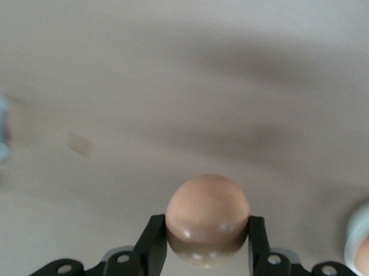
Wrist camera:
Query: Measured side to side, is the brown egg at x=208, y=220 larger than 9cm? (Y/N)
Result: N
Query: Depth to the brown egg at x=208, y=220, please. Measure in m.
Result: roughly 0.14m
